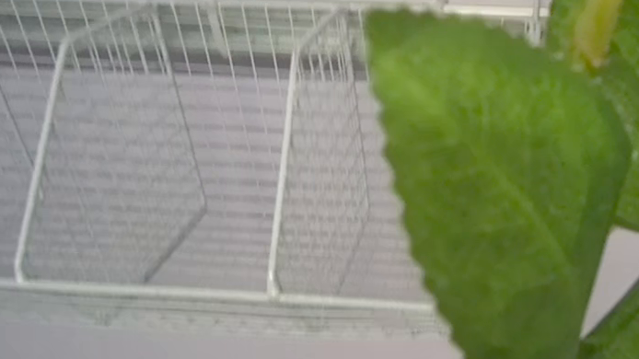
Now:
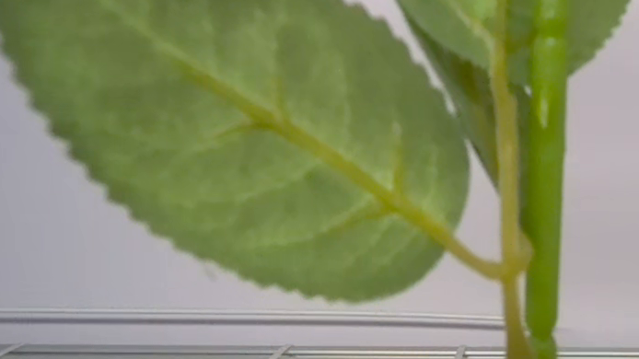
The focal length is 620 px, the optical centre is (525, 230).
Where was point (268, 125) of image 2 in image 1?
moved
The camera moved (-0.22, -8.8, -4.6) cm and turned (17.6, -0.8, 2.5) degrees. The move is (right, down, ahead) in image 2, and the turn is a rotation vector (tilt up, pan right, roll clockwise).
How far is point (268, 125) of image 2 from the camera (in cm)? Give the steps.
Match in image 1: it moved, so can't triangulate
Estimated depth ≈ 6.5 cm
